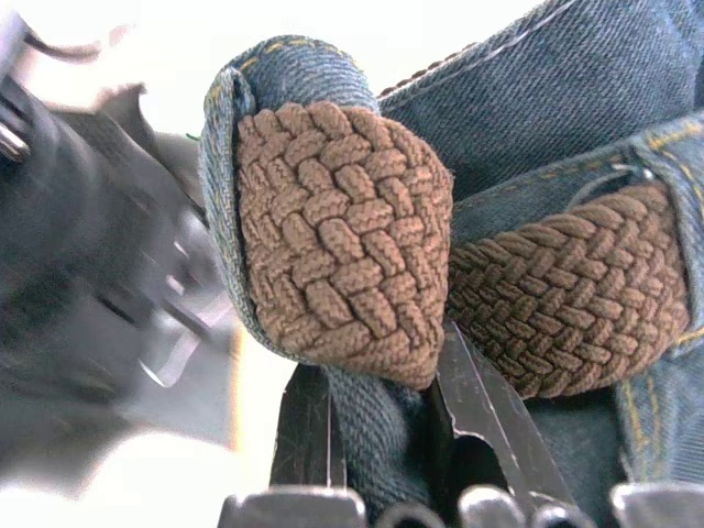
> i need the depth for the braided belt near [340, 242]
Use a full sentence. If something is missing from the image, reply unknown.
The depth of the braided belt near [340, 242] is 0.058 meters.
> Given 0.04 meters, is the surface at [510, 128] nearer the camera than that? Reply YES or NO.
NO
